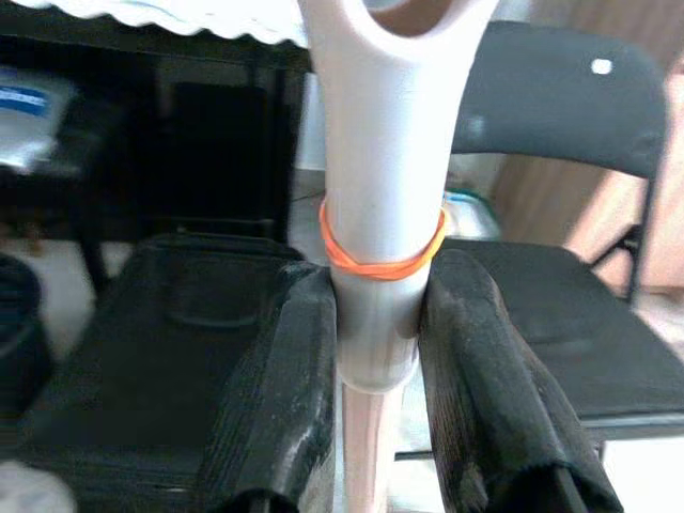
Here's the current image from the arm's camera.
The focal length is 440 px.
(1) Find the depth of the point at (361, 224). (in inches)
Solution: It's 2.9 inches away.
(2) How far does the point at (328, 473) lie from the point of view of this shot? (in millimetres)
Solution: Maybe 63 millimetres.
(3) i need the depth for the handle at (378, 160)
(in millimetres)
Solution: Around 66 millimetres.
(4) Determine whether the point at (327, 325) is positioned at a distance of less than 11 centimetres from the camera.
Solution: Yes
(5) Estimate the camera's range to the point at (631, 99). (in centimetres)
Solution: Estimated at 67.1 centimetres.
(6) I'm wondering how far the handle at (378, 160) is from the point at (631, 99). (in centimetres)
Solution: Estimated: 77.5 centimetres.
